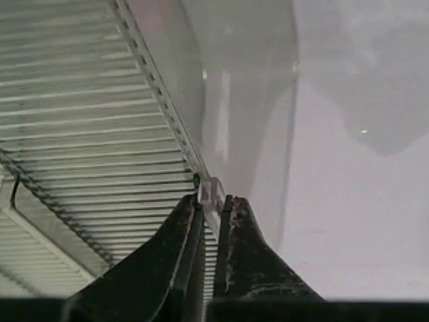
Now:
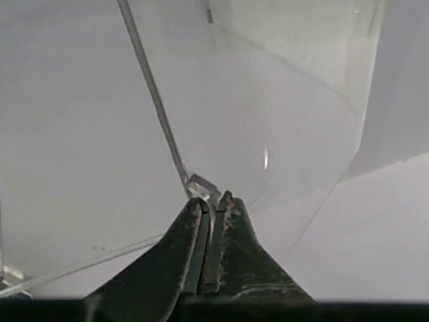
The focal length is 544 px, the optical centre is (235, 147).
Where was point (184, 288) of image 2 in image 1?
on the gripper
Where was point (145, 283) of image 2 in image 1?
on the gripper
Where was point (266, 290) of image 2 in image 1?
on the gripper
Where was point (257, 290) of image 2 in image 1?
on the gripper
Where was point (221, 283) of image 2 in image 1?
on the gripper
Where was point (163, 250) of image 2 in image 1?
on the gripper
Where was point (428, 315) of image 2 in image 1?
on the gripper
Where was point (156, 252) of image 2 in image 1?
on the gripper
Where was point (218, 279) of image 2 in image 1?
on the gripper
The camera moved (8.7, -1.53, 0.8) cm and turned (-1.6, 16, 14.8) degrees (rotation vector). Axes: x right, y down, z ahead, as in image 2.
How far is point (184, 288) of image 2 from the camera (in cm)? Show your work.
Match in image 1: it moves with the camera, so can't triangulate
Depth by eye ≈ 8.4 cm
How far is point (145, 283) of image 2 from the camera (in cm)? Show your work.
Match in image 1: it moves with the camera, so can't triangulate
Depth by eye ≈ 8.6 cm
